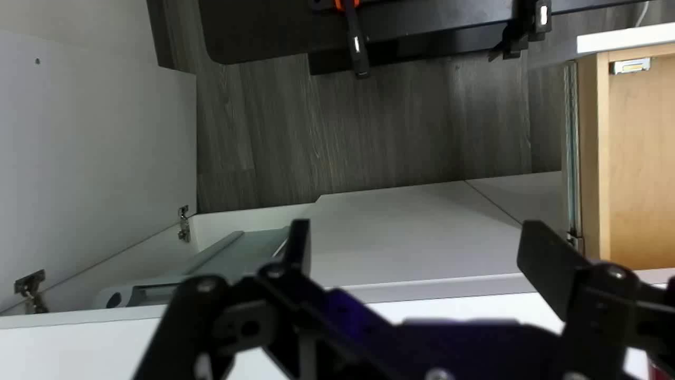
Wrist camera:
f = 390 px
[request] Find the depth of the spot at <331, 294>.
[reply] 97 mm
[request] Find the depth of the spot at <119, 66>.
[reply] 995 mm
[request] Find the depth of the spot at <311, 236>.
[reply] 824 mm
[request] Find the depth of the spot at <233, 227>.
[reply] 1283 mm
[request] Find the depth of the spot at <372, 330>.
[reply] 85 mm
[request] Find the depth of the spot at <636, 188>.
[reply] 501 mm
